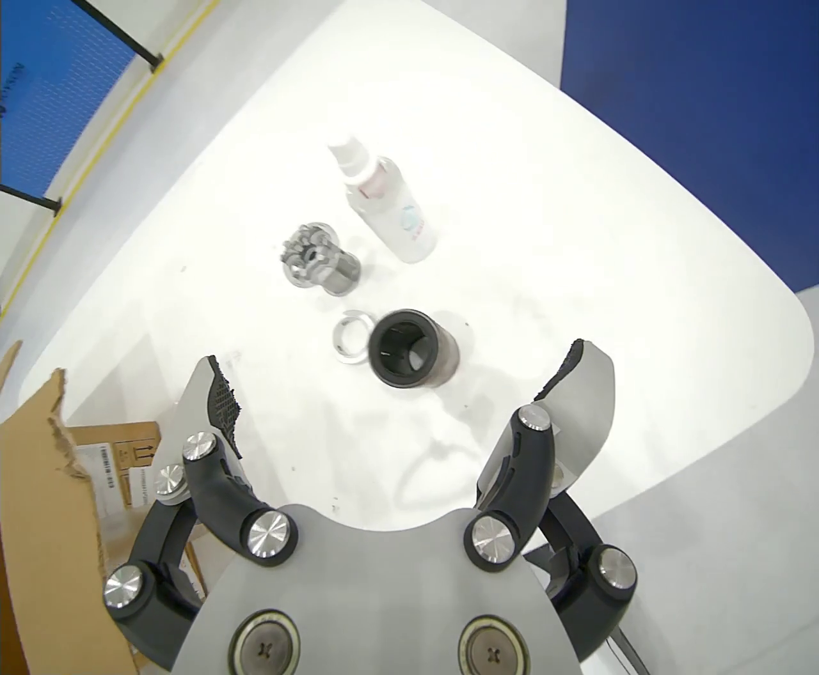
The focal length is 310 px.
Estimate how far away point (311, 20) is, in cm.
137.8
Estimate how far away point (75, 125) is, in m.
1.958
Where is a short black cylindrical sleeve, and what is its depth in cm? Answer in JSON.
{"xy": [414, 352], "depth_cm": 25.8}
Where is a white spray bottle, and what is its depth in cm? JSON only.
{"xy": [387, 204], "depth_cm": 19.5}
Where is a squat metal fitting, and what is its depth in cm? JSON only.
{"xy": [319, 257], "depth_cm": 24.4}
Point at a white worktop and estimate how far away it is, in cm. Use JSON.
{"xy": [576, 224], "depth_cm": 22.8}
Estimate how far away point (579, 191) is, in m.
0.232
